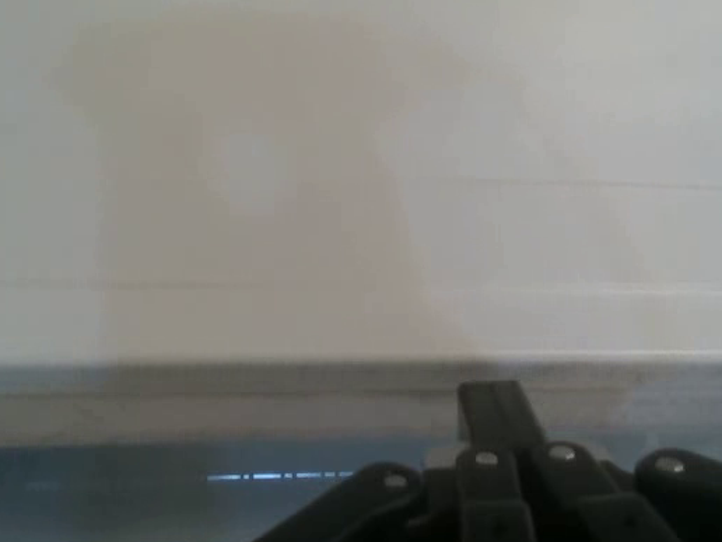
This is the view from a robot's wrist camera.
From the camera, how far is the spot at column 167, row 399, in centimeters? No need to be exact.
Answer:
21 cm.
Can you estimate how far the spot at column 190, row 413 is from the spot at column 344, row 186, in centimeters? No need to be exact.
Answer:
7 cm.
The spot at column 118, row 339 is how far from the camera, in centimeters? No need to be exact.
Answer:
20 cm.
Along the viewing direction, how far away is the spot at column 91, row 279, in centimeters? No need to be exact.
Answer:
20 cm.
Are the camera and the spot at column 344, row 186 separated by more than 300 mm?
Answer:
Nope.
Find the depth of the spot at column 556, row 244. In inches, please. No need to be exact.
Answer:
9 in.
